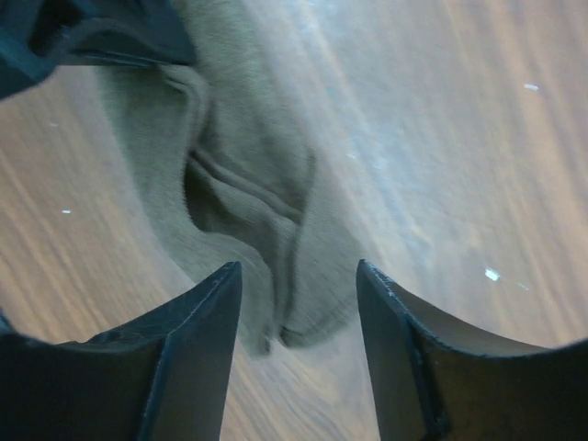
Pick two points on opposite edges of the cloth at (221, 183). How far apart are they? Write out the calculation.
Actual size ≈ 9.7 cm
Endpoints: (150, 220), (305, 141)
Size in pixels = √((305 − 150)² + (220 − 141)²) = 174 px
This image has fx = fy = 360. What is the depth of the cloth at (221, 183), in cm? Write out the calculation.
Distance = focal length × actual size / size in pixels = 360 × 9.7 / 174 = 20.1 cm
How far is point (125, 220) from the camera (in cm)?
21.0
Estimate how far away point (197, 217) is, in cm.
19.5
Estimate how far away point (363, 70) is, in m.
0.190
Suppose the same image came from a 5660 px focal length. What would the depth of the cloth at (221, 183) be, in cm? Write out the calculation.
Distance = focal length × actual size / size in pixels = 5660 × 9.7 / 174 = 315.5 cm
